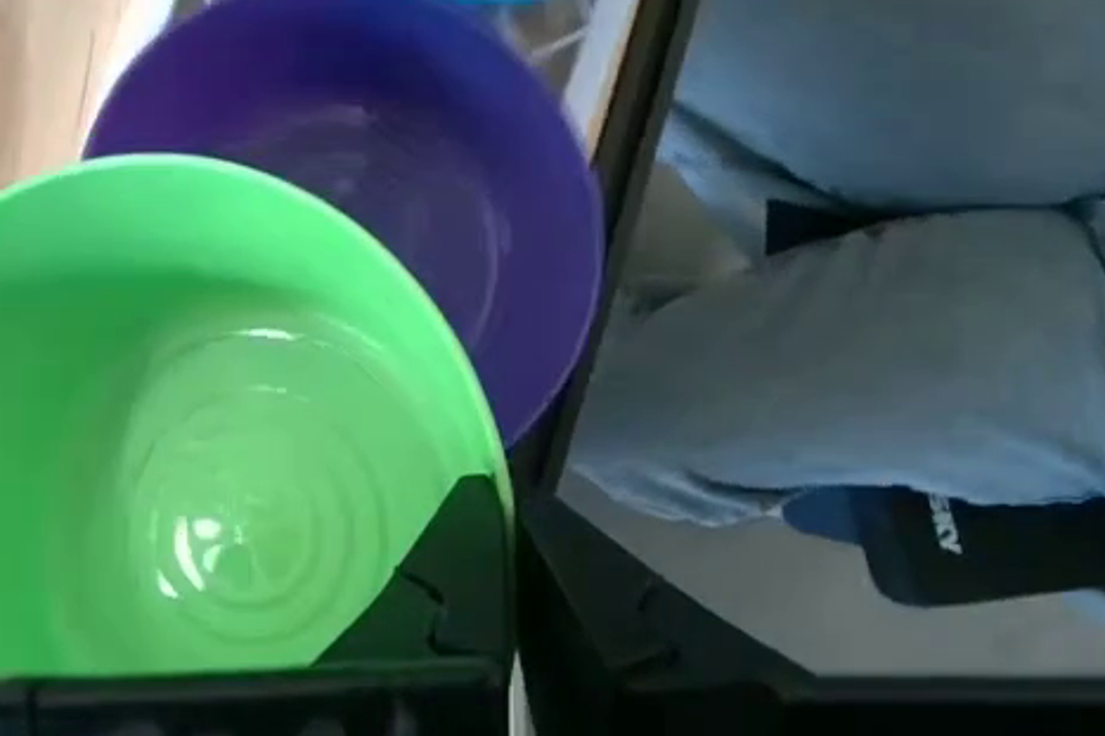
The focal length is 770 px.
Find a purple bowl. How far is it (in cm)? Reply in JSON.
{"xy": [389, 173], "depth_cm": 21.4}
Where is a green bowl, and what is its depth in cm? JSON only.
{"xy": [131, 443], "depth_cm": 14.3}
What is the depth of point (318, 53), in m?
0.190
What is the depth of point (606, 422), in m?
0.523
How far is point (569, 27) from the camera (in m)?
0.232
